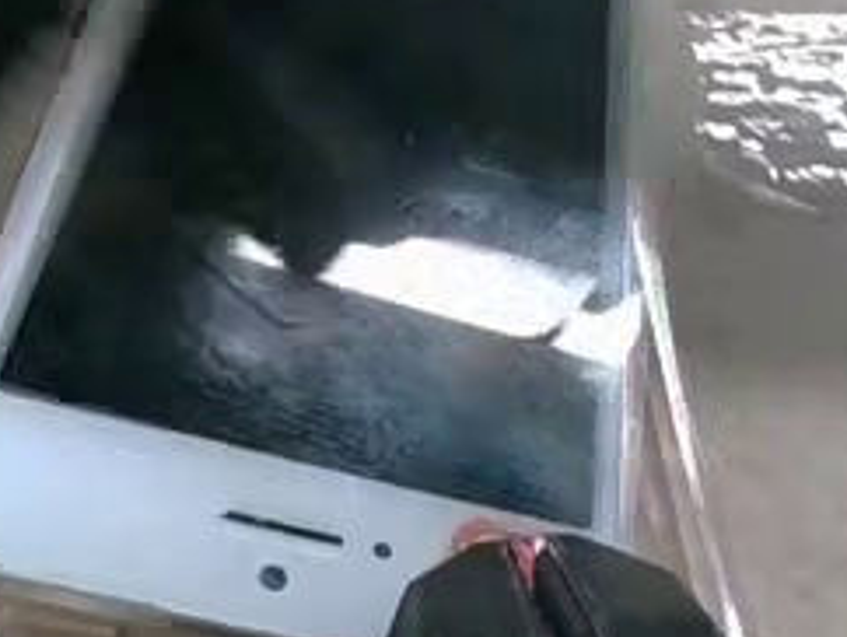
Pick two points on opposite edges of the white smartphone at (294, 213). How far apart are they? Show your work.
Physical span ~ 5.7 cm
Endpoints: (43, 137), (639, 317)
Apparent span = sqrt((639 - 43)**2 + (317 - 137)**2) = 623 px
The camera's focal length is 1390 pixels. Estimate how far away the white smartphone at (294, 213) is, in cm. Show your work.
Distance from the camera = focal length * physical span / apparent span = 1390 * 5.7 / 623 = 12.7 cm
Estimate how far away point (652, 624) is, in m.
0.084
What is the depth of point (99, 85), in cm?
13.1
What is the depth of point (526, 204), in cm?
13.3
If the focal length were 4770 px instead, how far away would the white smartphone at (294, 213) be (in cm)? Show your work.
Distance from the camera = focal length * physical span / apparent span = 4770 * 5.7 / 623 = 43.6 cm
